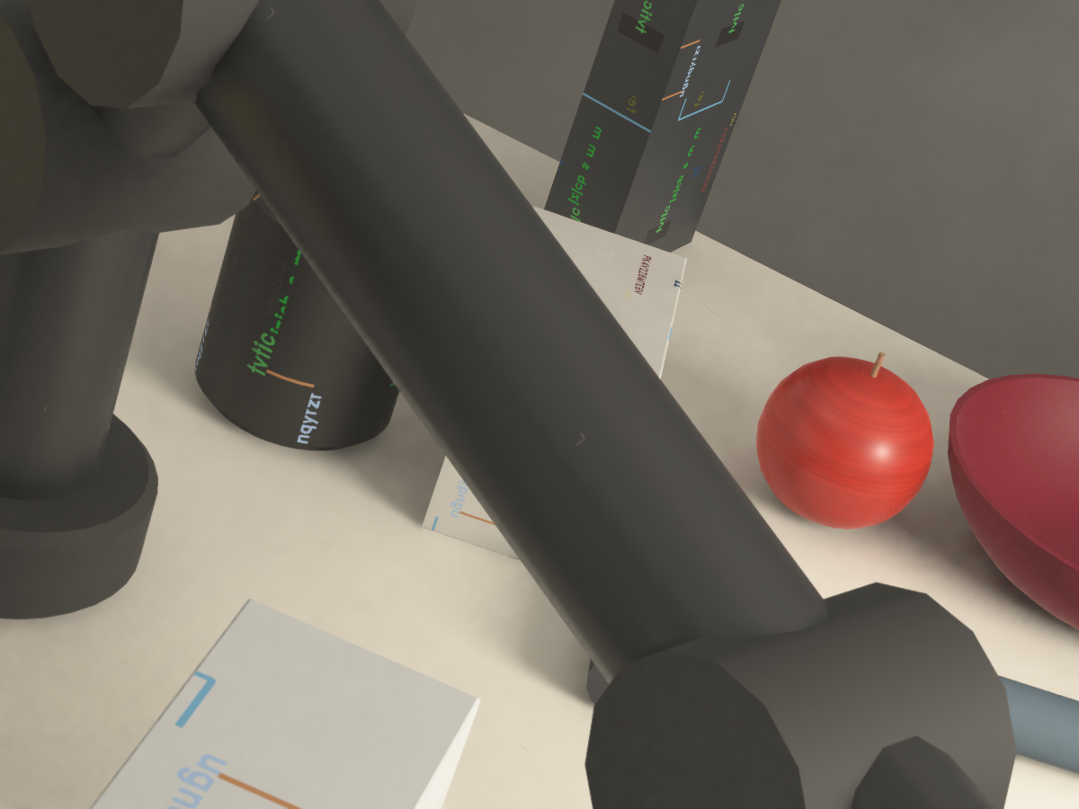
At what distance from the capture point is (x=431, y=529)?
0.965 meters

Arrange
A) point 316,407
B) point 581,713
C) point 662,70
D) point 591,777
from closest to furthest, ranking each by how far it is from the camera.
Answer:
point 591,777 < point 581,713 < point 316,407 < point 662,70

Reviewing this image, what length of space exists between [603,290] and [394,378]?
0.940 feet

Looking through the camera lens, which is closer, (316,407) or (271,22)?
(271,22)

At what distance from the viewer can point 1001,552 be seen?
101.3 centimetres

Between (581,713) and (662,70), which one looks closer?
(581,713)

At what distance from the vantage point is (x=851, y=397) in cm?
101.7

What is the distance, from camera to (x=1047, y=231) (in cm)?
135.0

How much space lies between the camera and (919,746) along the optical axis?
25.94 inches

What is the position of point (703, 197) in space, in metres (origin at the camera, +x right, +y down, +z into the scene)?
(0.074, -0.094, 1.210)

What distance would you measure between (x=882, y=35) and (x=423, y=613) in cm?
54.6

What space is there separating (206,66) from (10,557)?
0.643ft

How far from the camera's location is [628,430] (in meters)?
0.684

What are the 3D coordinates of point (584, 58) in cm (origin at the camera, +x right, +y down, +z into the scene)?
(2.4, -18.6, 143.1)

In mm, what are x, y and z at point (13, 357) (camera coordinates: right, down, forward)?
(-162, -15, 819)

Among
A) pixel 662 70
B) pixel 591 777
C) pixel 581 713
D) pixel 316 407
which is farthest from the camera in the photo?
pixel 662 70

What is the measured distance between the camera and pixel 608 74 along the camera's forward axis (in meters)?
1.121

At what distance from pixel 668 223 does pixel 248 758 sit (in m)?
0.642

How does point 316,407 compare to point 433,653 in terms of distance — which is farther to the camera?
point 316,407

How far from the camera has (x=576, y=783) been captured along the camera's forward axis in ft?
2.847

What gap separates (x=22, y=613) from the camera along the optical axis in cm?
84.8

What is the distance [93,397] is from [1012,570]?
37.1 cm
